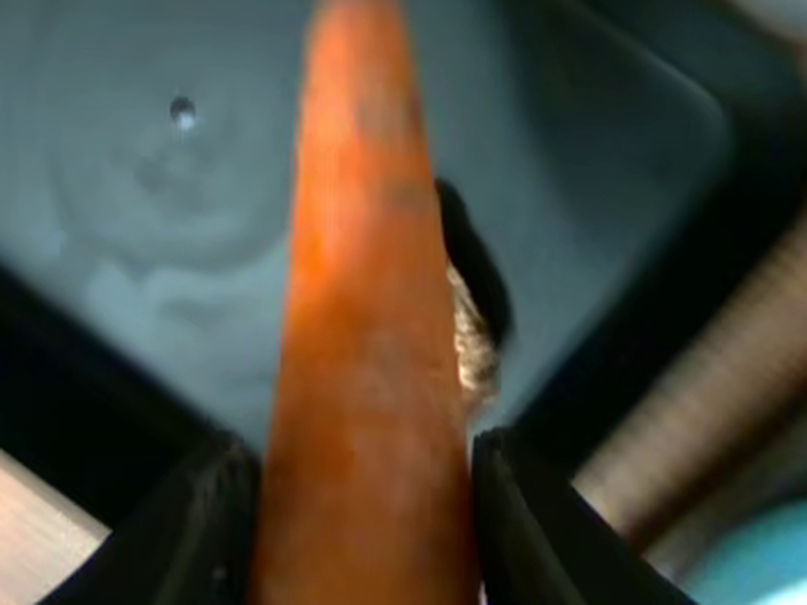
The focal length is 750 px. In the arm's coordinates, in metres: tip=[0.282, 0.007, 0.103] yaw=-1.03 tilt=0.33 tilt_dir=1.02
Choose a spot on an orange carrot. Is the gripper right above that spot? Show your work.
Orange carrot: pixel (366, 550)
Going straight down, the gripper lands at: (352, 467)
Offset right in the image ≈ 0.005 m
Offset up in the image ≈ 0.002 m
Image right, in the arm's axes = (cos(yaw), sin(yaw)) = (cos(-1.03), sin(-1.03)) = (0.515, -0.857)
Image up, in the arm's axes = (-sin(yaw), cos(yaw)) = (0.857, 0.515)
Move = offset right · image right + offset up · image up = 0.005 · (0.515, -0.857) + 0.002 · (0.857, 0.515) = (0.004, -0.003) m
New position = tip + move = (0.282, 0.007) + (0.004, -0.003) = (0.286, 0.004) m
Distance to move = √(0.004² + (-0.003)²) = 0.005 m
Lined up (within 0.02 m)? 0.005 < 0.02, so yes
